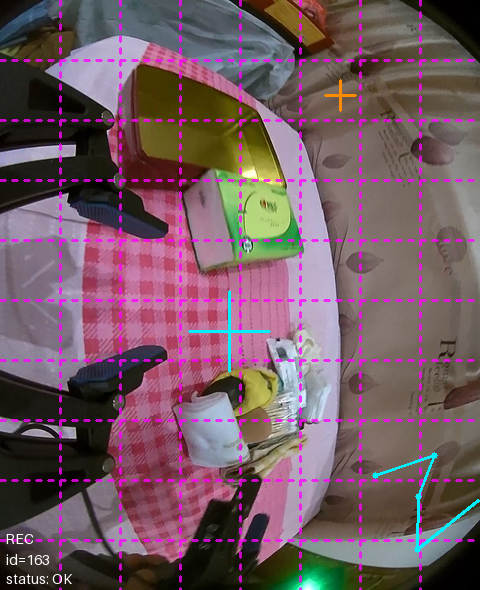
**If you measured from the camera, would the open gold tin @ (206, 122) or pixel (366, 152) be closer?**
the open gold tin @ (206, 122)

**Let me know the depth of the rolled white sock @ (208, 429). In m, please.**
0.176 m

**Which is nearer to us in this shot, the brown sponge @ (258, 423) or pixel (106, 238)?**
pixel (106, 238)

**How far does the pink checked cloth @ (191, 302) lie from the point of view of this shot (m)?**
0.231 m

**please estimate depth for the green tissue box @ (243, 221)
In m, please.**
0.206 m

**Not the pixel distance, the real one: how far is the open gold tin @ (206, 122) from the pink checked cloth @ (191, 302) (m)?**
0.286 m

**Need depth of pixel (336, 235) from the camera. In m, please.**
0.506 m

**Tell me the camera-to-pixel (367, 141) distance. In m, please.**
0.407 m

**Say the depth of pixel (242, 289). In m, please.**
0.282 m

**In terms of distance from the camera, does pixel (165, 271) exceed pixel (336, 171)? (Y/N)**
N

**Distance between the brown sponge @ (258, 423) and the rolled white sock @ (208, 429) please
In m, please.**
0.062 m

